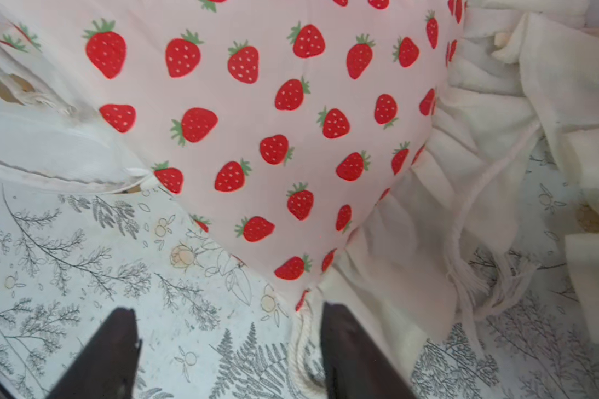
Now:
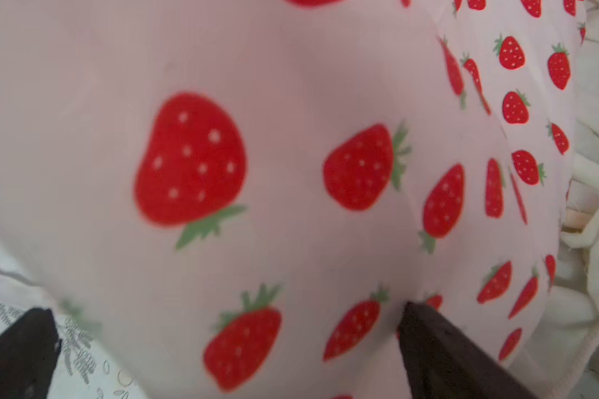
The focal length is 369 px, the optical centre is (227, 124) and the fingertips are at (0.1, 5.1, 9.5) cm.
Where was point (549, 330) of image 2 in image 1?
[496, 134]
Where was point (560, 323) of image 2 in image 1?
[503, 126]
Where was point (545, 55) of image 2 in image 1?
out of view
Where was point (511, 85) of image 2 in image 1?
out of view
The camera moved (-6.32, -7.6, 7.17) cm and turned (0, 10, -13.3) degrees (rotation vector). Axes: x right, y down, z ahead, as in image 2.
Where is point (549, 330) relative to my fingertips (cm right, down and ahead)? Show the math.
In image 1: (496, 134)
Lens distortion: small
Corrected for the turn = (496, 134) rotated by (0, -10, 13.3) degrees = (400, 182)
Shift in x = 400 - 549 = -149 px
Pixels from centre = 400 - 227 = 173 px
Depth = (focal length * move right - pixels from centre * move ahead) / shift = (369 * (-6.32) - 173 * 7.17) / (-149) = (-2332.08 - 1240.41) / (-149) = -3572.49 / (-149) = 24.0 cm
Right of the camera ~ 21.0 cm
Down from the camera ~ 12.6 cm
Offset = (right, down, depth) - fingertips = (21.0, 12.6, 24.0) - (0.1, 5.1, 9.5) = (20.9, 7.5, 14.5) cm
Between the fingers? no
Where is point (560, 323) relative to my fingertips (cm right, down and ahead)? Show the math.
In image 1: (503, 126)
Lens distortion: small
Corrected for the turn = (503, 126) rotated by (0, -10, 13.3) degrees = (407, 176)
Shift in x = 407 - 560 = -153 px
Pixels from centre = 407 - 227 = 180 px
Depth = (focal length * move right - pixels from centre * move ahead) / shift = (369 * (-6.32) - 180 * 7.17) / (-153) = (-2332.08 - 1290.6) / (-153) = -3622.68 / (-153) = 23.7 cm
Right of the camera ~ 21.5 cm
Down from the camera ~ 12.0 cm
Offset = (right, down, depth) - fingertips = (21.5, 12.0, 23.7) - (0.1, 5.1, 9.5) = (21.4, 6.9, 14.2) cm
Between the fingers? no
